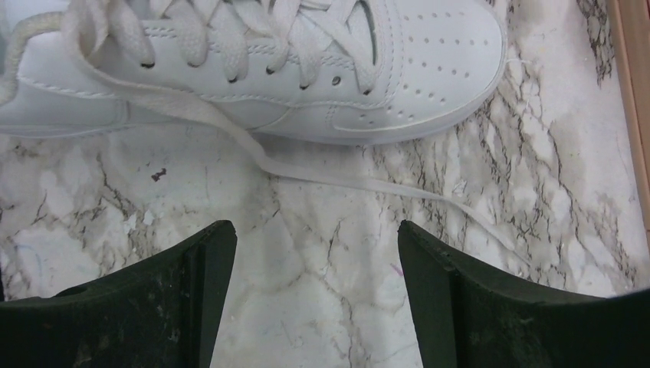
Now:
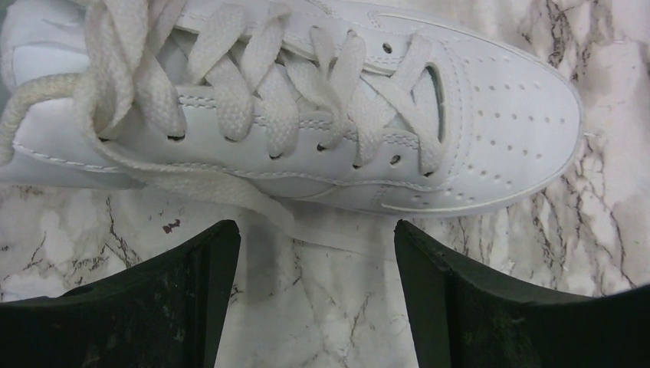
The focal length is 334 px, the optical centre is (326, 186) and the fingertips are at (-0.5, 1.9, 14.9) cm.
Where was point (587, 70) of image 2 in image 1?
[521, 2]
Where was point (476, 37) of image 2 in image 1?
out of view
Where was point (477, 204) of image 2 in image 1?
[418, 121]
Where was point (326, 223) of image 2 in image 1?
[296, 158]
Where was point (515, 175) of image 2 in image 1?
[447, 93]
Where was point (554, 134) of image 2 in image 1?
[479, 55]
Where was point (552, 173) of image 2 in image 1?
[481, 90]
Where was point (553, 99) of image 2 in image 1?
[476, 24]
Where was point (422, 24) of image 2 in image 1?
out of view
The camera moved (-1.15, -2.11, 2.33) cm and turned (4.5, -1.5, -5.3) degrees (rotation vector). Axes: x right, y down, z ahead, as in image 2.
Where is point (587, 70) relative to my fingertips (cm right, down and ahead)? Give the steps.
Same point in image 1: (521, 2)
Lens distortion: small
Corrected for the turn = (521, 2) rotated by (-4.5, 1.5, 5.3) degrees = (540, 51)
Parallax in x = 540 - 587 = -47 px
Pixels from centre = 540 - 326 = 214 px
Depth = (focal length * move right - pixels from centre * move ahead) / parallax = (334 * (-1.15) - 214 * 2.33) / (-47) = (-384.1 - 498.62) / (-47) = -882.72 / (-47) = 18.8 cm
Right of the camera: about 14.9 cm
Down from the camera: about -6.6 cm
From the fingertips = (right, down, depth) - fingertips = (14.9, -6.6, 18.8) - (-0.5, 1.9, 14.9) = (15.4, -8.5, 3.9) cm
Between the fingers? no
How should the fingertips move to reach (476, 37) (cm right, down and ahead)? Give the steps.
Same point in image 1: out of view, so can't triangulate
Depth by eye: about 13.9 cm
Right of the camera = (x - centre x) * depth / focal length = (476 - 326) * 13.9 / 334 = 6.2 cm
Down from the camera = (y - centre y) * depth / focal length = (37 - 186) * 13.9 / 334 = -6.2 cm
From the fingertips = (right, down, depth) - fingertips = (6.2, -6.2, 13.9) - (-0.5, 1.9, 14.9) = (6.7, -8.1, -1.0) cm
Between the fingers? no
